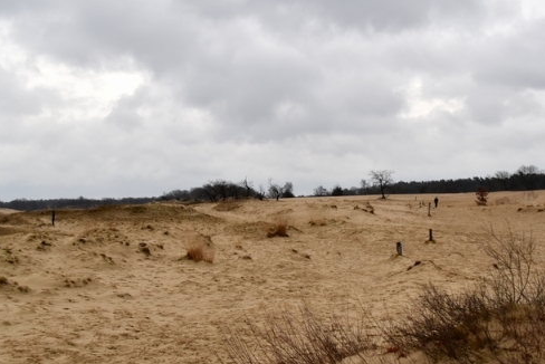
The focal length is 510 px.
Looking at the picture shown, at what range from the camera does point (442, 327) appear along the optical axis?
17.7ft

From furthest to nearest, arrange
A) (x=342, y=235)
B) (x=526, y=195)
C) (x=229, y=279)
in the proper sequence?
(x=526, y=195) > (x=342, y=235) > (x=229, y=279)

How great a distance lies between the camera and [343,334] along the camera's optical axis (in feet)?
23.9

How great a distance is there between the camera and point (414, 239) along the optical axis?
21.5 m

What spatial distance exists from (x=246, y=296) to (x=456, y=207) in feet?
126

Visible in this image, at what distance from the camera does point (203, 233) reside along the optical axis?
79.1ft

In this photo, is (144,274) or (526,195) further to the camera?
(526,195)

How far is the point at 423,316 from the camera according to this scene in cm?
592

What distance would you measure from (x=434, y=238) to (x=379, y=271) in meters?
7.23

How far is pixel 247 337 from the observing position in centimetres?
935

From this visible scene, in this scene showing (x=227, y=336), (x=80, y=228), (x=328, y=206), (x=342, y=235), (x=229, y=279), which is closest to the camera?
(x=227, y=336)

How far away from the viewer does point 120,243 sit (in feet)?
57.4

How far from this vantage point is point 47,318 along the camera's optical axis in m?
10.4

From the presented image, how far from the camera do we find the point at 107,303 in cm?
1208

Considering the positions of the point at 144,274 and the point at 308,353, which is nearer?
the point at 308,353

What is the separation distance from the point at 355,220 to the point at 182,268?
579 inches

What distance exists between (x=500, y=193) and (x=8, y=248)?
68.5 m

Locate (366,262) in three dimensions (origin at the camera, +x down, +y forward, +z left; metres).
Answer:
(2.86, 17.74, -3.33)

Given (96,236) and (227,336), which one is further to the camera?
(96,236)

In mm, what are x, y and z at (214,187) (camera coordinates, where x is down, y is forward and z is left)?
(672, 62604, 6655)

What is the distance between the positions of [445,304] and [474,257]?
11.9 meters

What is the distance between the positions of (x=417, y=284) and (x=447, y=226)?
18.4 m

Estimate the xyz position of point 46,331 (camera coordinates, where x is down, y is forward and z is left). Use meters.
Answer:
(2.65, 9.63, 3.95)
